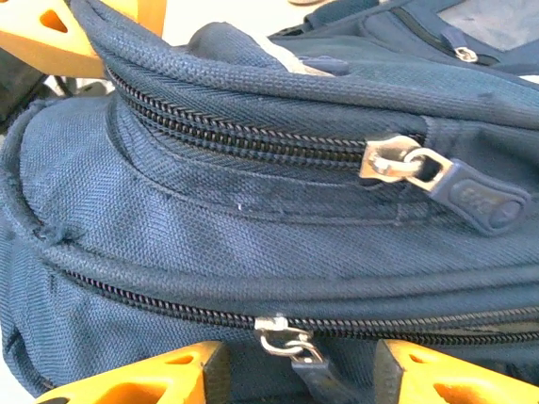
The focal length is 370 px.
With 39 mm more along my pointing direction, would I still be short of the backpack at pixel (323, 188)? no
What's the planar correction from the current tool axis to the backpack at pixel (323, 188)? 4 mm to the right, 41 mm up
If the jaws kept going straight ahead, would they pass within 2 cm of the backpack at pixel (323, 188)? no
